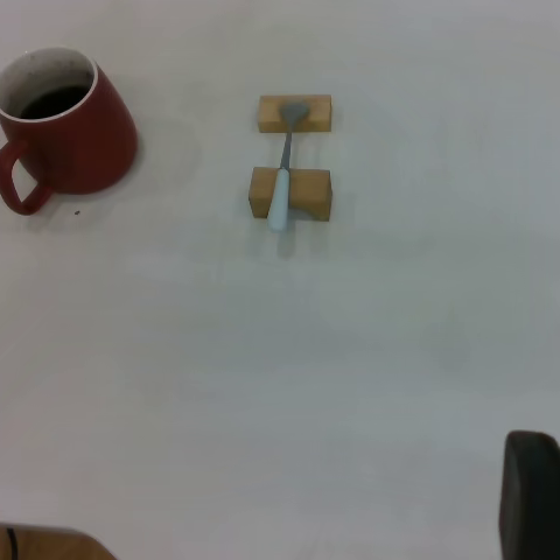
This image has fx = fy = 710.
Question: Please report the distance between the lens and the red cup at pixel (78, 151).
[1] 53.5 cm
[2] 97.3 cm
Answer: 1

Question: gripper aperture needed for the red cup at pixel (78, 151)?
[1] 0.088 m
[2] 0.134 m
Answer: 1

